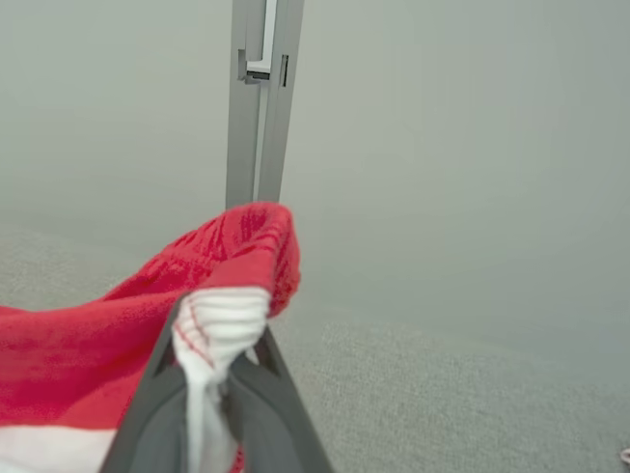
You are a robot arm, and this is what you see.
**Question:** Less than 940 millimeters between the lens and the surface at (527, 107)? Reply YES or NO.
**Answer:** YES

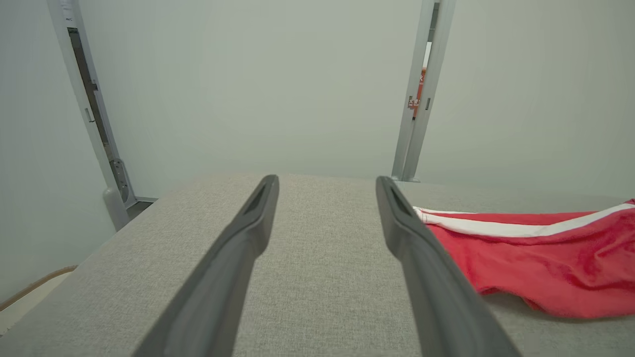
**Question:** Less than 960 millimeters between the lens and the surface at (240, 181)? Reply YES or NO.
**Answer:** YES

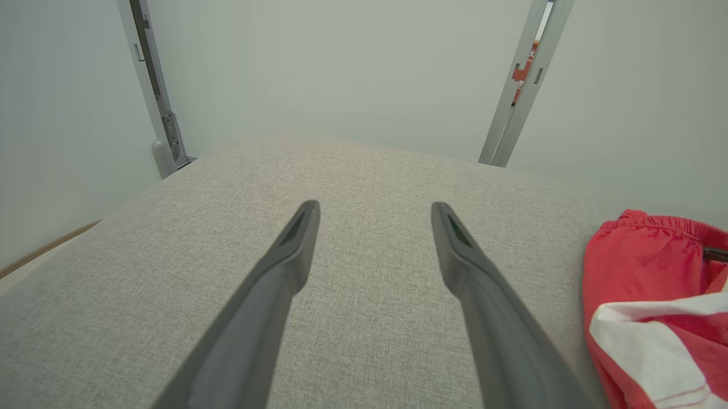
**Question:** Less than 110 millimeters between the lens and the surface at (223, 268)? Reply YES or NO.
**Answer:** NO

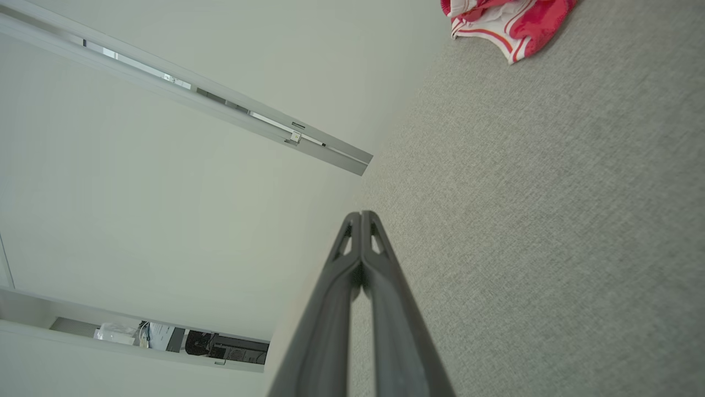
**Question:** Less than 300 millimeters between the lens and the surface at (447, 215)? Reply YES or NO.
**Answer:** YES

